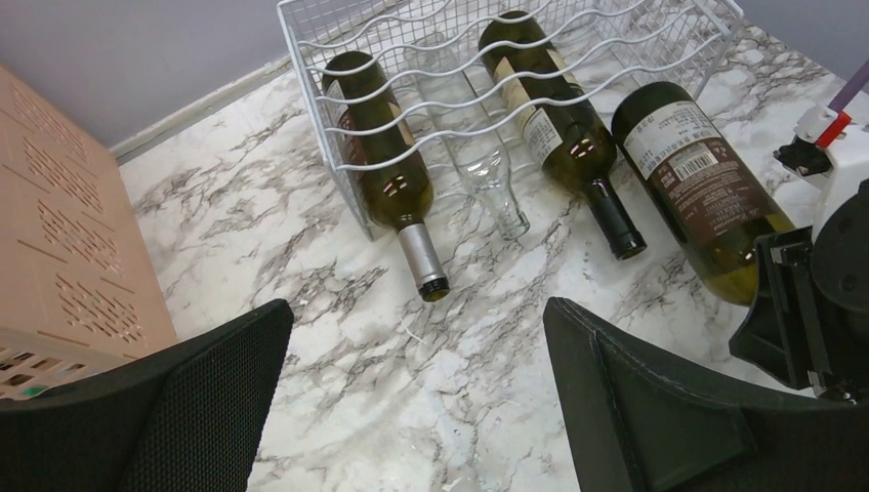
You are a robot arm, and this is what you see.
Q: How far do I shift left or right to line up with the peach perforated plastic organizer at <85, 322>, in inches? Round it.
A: Looks like 10 in left.
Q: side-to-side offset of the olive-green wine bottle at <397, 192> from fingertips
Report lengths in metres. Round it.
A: 0.03 m left, approximately.
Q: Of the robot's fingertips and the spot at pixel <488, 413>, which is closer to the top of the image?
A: The robot's fingertips are nearer the top of the image than the spot at pixel <488, 413>.
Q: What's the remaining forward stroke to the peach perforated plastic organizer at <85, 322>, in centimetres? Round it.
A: Around 9 cm forward.
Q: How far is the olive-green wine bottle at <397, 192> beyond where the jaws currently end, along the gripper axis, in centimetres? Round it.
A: 23 cm.
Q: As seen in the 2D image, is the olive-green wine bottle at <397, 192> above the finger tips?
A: Yes.
